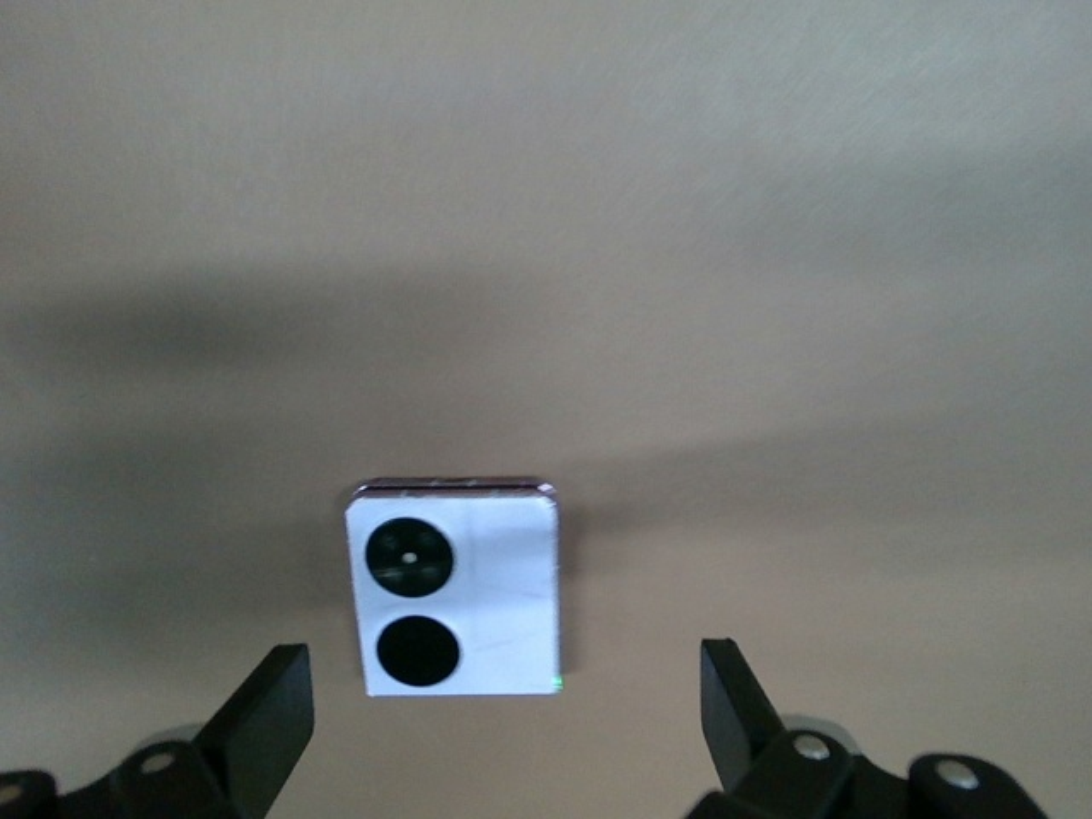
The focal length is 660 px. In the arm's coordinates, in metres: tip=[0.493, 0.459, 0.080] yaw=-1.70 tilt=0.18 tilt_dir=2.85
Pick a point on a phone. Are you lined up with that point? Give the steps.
Phone: pixel (453, 555)
Where the gripper would land: (521, 532)
Offset right in the picture: about -0.024 m
Offset up in the picture: about -0.008 m
Picture right, in the arm's axes = (cos(yaw), sin(yaw)) = (cos(-1.70), sin(-1.70)) = (-0.129, -0.992)
Picture up, in the arm's axes = (-sin(yaw), cos(yaw)) = (0.992, -0.129)
Move = offset right * picture right + offset up * picture up = -0.024 * (-0.129, -0.992) + (-0.008) * (0.992, -0.129) = (-0.005, 0.025) m
Target = tip + move = (0.493, 0.459) + (-0.005, 0.025) = (0.488, 0.484) m
Length of the move = sqrt((-0.005)^2 + 0.025^2) = 0.025 m
Lined up (within 0.02 m)? 0.025 >= 0.02, so no
